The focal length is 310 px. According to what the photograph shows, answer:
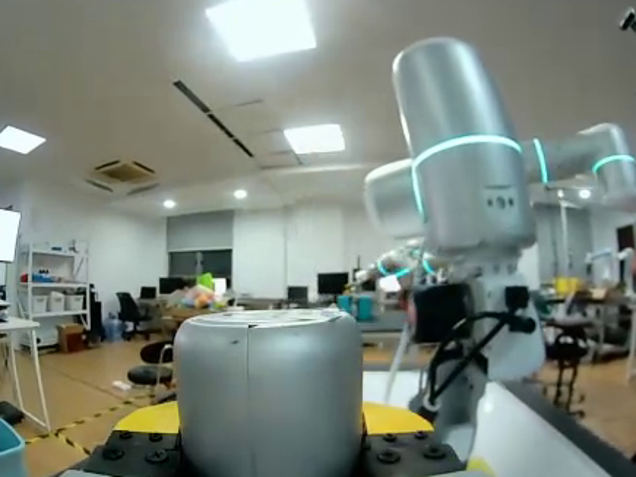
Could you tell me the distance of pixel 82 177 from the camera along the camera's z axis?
352.0 centimetres

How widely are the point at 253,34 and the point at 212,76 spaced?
655 mm

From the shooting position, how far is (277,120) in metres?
2.996

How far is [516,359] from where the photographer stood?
0.556ft

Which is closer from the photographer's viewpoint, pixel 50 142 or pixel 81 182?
pixel 50 142

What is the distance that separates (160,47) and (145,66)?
0.253 meters

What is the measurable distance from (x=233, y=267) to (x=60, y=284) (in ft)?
9.689

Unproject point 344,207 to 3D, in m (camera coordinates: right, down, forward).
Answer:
(0.453, -0.538, 5.272)

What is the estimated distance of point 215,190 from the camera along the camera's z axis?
4.691 m

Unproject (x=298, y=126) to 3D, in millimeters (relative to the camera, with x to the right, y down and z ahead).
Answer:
(-176, -1188, 3133)

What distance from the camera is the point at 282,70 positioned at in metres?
2.229

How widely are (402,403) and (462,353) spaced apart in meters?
0.382

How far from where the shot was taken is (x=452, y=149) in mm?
203

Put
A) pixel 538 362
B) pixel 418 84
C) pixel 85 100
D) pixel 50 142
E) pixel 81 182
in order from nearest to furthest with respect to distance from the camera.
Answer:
pixel 538 362 < pixel 418 84 < pixel 85 100 < pixel 50 142 < pixel 81 182

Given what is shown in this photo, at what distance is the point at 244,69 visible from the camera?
2150 mm

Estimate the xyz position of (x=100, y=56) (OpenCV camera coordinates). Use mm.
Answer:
(-1517, -1419, 1567)

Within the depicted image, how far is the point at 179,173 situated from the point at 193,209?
4.828ft

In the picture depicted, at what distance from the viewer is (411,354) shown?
59.14 inches

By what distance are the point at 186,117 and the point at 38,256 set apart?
3.182 meters

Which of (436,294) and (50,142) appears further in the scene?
(50,142)

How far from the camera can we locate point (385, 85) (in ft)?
8.016

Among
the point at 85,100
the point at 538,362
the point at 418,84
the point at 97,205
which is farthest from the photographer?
the point at 97,205

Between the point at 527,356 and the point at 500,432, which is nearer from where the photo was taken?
the point at 527,356
